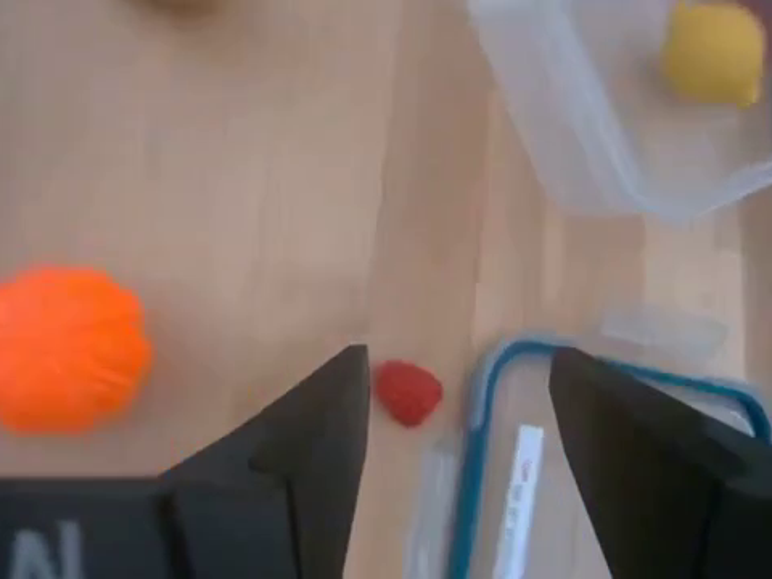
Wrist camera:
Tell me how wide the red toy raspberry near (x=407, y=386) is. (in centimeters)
2.7 centimeters
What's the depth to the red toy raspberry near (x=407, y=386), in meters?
0.204 meters
